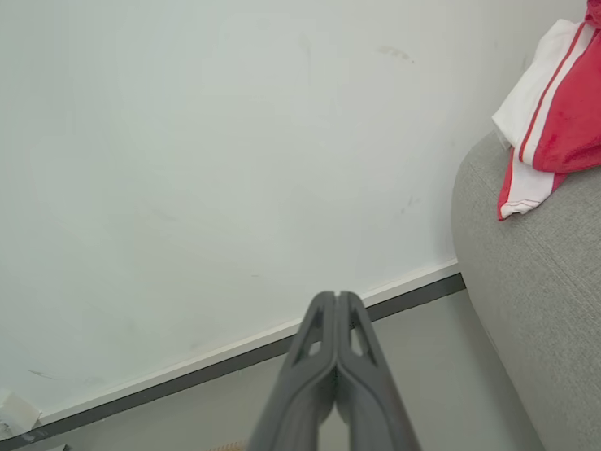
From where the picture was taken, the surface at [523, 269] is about 30.0 centimetres away.
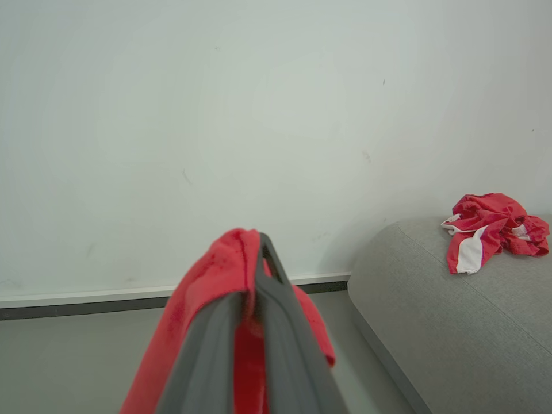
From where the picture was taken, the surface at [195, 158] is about 57.0 centimetres away.
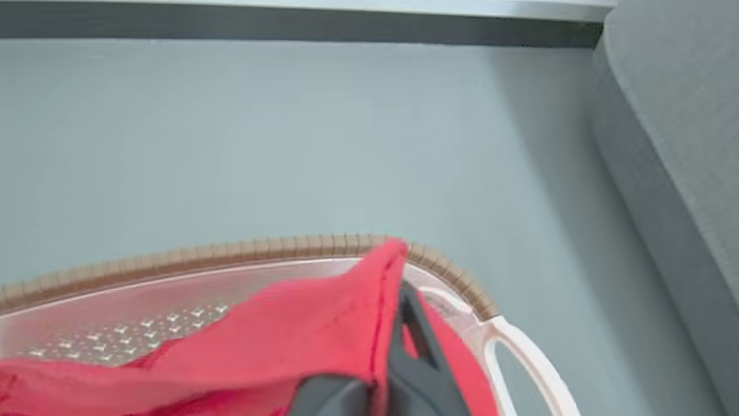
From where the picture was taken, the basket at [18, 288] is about 20.5 centimetres away.
